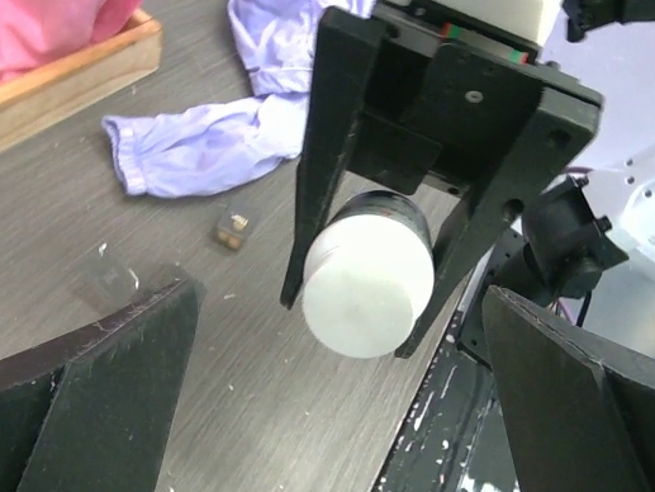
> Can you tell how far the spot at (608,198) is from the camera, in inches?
15.8
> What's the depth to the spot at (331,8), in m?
0.162
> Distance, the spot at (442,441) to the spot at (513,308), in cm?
32.3
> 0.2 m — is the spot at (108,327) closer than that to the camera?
Yep
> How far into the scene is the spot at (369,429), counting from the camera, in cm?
39.1
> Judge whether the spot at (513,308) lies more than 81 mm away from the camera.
Yep
